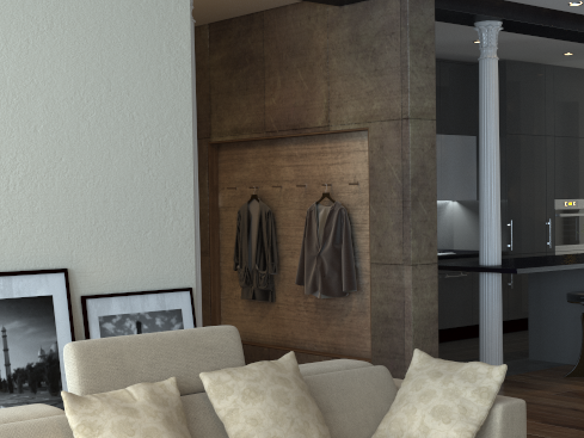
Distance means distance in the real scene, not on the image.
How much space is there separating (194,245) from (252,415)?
6.84ft

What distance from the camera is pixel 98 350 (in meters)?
4.07

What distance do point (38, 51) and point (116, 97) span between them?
19.4 inches

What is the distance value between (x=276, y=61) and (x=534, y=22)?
2.14 m

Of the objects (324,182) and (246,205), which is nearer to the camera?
(324,182)

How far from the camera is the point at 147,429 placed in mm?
3857

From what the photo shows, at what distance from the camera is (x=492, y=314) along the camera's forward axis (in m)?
8.48

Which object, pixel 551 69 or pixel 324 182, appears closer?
pixel 324 182

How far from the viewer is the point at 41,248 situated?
552cm

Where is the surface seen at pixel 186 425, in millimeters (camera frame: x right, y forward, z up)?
(-405, 4091, -798)

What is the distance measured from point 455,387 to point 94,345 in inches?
61.1

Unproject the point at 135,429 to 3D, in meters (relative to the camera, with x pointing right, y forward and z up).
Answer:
(-0.56, 3.83, -0.76)

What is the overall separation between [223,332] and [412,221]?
306 centimetres

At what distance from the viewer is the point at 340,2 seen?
7629mm

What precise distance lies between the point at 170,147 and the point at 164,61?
1.58 ft

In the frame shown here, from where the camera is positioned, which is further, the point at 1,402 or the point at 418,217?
the point at 418,217

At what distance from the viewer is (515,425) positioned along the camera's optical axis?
4524 millimetres

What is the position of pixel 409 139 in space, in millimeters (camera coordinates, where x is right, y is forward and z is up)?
(804, 7255, 548)

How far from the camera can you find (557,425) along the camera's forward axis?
675 cm

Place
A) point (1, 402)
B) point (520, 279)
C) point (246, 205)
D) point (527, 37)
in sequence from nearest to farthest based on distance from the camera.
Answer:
point (1, 402), point (246, 205), point (527, 37), point (520, 279)

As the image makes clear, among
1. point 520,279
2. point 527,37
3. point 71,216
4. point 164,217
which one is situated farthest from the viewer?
point 520,279

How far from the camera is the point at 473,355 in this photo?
9.95 meters

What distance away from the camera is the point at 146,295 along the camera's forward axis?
5.90m
